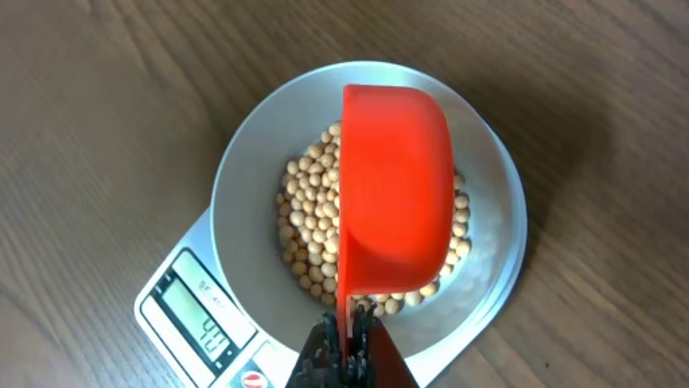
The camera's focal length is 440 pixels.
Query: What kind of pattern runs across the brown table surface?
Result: Woodgrain
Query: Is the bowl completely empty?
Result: No, there are pale round beans in it.
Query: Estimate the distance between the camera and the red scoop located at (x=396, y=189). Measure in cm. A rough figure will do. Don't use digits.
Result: nine centimetres
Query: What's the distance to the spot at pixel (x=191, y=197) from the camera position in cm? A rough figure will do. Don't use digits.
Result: twenty-eight centimetres
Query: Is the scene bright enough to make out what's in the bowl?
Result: Yes, the light is good enough to see the small round beans clearly.
